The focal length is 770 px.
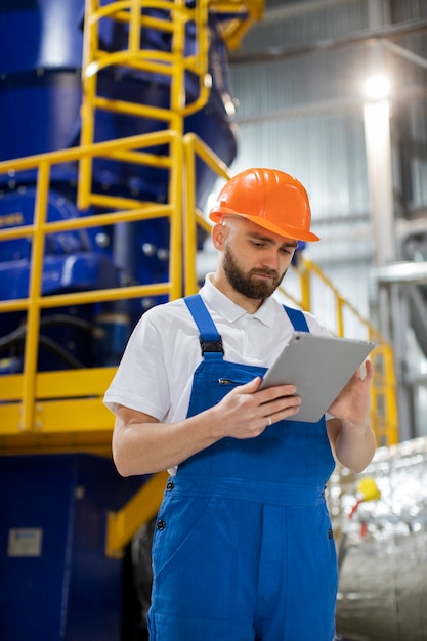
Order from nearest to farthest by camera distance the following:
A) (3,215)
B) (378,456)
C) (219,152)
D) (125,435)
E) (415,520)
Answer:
(125,435), (415,520), (378,456), (3,215), (219,152)

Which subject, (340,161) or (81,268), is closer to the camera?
(81,268)

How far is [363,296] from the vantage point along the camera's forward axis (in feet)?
51.8

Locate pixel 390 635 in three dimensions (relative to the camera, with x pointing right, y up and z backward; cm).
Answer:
(80, -141, -348)

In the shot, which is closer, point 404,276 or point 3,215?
point 3,215

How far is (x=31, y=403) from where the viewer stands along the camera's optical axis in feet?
12.9

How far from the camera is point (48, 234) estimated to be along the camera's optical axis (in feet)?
15.7

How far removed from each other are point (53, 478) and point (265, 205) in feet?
8.15

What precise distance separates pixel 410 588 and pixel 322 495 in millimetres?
1643

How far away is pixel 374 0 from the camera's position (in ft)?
53.5

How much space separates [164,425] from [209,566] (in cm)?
36

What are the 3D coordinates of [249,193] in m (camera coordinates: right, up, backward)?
(0.10, 0.37, -2.26)

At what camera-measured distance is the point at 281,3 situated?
17391 millimetres

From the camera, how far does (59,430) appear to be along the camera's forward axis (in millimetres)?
3859

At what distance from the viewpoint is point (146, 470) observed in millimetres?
2027

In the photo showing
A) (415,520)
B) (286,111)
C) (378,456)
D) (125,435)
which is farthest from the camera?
(286,111)

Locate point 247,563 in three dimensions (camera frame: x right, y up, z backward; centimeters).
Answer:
(8, -60, -190)

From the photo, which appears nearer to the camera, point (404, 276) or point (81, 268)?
point (81, 268)

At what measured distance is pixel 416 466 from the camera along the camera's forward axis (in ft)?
12.5

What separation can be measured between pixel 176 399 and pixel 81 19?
403cm

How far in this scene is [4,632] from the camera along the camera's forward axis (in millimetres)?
3975

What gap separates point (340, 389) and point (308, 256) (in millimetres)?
14598

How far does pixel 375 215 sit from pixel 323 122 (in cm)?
289
